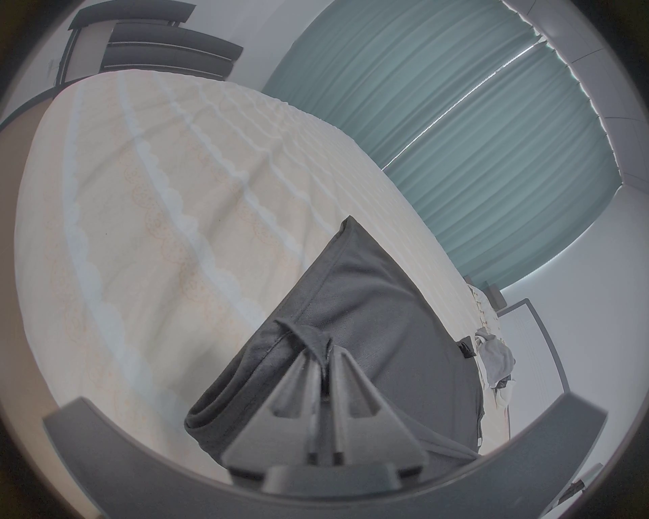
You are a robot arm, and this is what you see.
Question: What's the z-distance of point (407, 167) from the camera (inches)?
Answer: It's roughly 52.0 in from the lens.

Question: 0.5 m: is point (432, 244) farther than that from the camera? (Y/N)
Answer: Y

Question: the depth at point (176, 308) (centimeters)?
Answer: Around 8.3 cm.

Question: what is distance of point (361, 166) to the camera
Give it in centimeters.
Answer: Somewhere near 67.0 cm.

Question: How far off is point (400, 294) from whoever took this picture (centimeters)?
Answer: I'd estimate 24.7 cm.

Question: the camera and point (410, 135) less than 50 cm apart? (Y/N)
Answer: N

